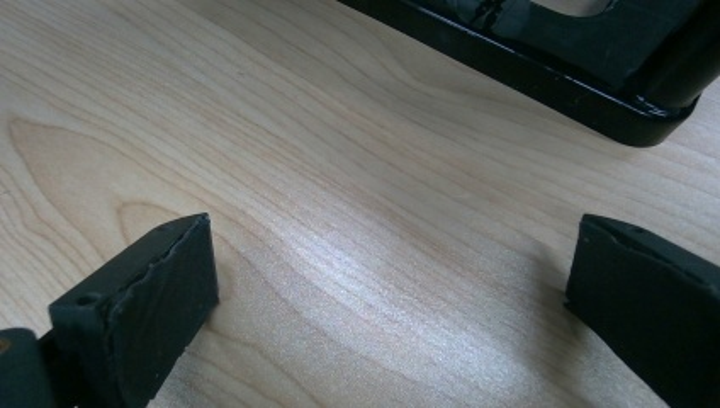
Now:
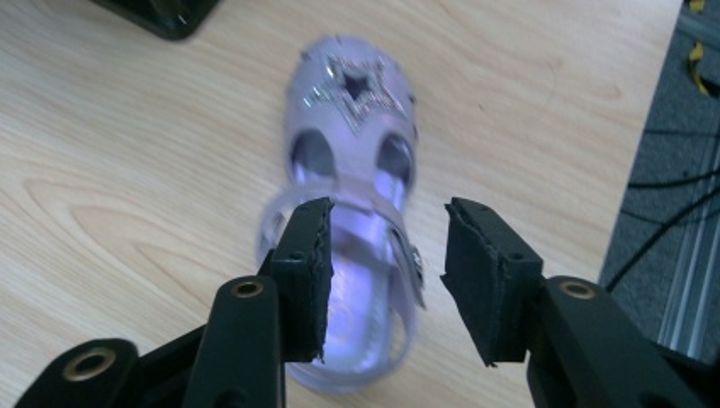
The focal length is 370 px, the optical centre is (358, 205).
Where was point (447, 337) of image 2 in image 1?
out of view
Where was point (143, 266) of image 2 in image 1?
out of view
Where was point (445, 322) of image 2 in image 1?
out of view
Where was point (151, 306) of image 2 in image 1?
out of view
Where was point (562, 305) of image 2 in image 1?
on the gripper
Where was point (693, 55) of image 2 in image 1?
out of view
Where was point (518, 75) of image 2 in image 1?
out of view
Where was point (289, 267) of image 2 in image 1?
on the gripper
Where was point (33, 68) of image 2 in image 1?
[396, 173]
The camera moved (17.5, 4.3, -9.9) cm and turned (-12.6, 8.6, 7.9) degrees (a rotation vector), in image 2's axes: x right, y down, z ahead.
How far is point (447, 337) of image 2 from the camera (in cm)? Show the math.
Same point in image 1: out of view, so can't triangulate
Depth by eye ≈ 18.6 cm
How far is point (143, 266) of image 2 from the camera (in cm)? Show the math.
Same point in image 1: out of view, so can't triangulate
Depth by eye ≈ 18.3 cm
